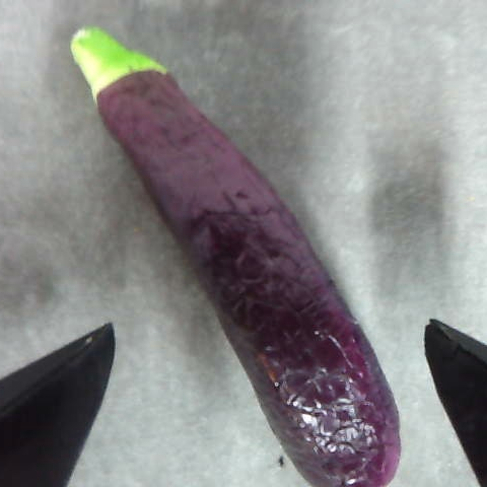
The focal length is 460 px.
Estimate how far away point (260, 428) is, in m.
0.167
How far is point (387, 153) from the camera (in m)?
0.183
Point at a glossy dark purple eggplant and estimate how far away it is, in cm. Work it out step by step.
Location: (309, 362)
Edge pixels: (213, 302), (311, 249)
Size in pixels = sqrt((311 - 213)^2 + (302 - 249)^2) = 111 px
Physical size: about 3.5 cm
Depth = focal length * physical size / size in pixels = 460 * 3.5 / 111 = 14.5 cm
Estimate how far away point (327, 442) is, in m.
0.137
